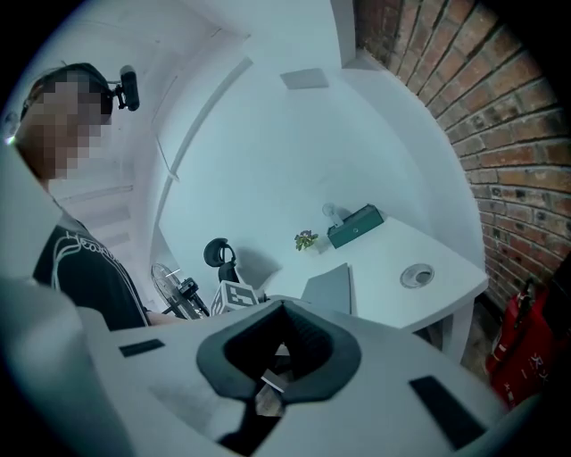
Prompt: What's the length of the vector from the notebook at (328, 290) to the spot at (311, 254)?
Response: About 343 millimetres.

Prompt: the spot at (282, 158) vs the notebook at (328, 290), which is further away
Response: The spot at (282, 158).

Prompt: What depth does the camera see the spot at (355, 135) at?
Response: About 530 millimetres.

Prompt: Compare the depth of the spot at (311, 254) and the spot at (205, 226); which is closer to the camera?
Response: The spot at (311, 254).

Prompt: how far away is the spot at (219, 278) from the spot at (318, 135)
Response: About 862 millimetres.

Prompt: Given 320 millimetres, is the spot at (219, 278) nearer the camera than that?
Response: No.

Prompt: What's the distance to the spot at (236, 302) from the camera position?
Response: About 169 millimetres.

